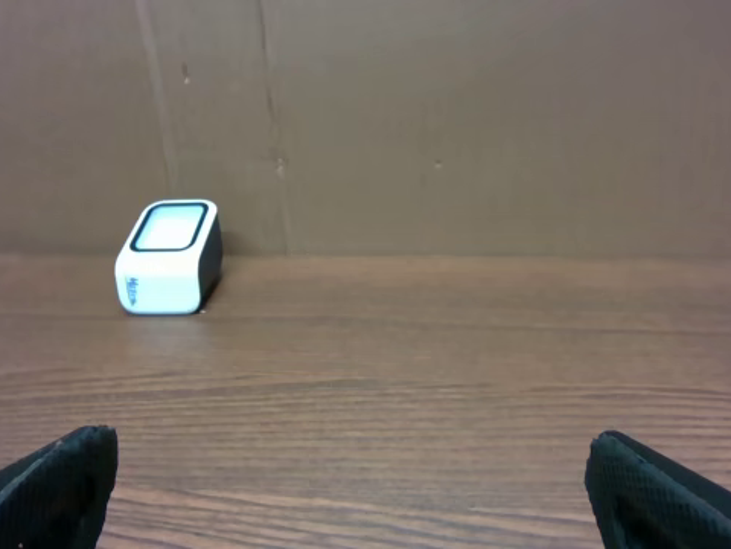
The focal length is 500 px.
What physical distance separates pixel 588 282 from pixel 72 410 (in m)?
0.515

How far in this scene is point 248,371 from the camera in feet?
1.390

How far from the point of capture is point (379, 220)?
2.024 feet

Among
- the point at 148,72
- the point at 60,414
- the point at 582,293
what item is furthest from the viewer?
the point at 148,72

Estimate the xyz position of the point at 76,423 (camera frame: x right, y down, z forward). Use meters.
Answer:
(-0.221, 0.114, 0.370)

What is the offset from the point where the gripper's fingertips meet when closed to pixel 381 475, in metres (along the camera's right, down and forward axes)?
(0.013, 0.095, 0.224)

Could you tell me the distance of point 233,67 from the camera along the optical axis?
1.830 feet

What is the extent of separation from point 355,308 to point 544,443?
233 mm

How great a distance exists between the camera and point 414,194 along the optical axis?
59.8 cm

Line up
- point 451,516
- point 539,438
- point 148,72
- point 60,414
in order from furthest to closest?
point 148,72 → point 60,414 → point 539,438 → point 451,516

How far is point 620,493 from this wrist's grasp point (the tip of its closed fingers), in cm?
4.7

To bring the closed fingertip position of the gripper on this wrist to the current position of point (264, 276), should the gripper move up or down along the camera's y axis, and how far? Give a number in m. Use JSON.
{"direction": "up", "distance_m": 0.032}

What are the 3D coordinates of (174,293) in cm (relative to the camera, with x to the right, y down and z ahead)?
(-19.6, 2.0, 50.2)

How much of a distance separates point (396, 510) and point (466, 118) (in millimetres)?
419

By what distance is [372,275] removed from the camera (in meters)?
0.584

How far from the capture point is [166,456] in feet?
1.108

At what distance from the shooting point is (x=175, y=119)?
0.591 meters

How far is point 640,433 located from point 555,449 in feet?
0.211

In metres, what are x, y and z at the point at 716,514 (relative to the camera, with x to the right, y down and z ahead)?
(0.045, 0.031, 0.064)

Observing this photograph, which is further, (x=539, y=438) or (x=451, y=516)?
(x=539, y=438)

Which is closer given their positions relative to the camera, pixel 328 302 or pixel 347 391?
pixel 347 391

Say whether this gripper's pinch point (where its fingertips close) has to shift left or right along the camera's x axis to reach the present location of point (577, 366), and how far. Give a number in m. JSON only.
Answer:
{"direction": "right", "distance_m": 0.179}

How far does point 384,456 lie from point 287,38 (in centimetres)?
44.6

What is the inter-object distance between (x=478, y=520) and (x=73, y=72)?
0.639 meters

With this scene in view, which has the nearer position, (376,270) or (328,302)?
(328,302)

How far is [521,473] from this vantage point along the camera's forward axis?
1.038ft

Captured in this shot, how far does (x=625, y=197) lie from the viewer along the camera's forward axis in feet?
1.878
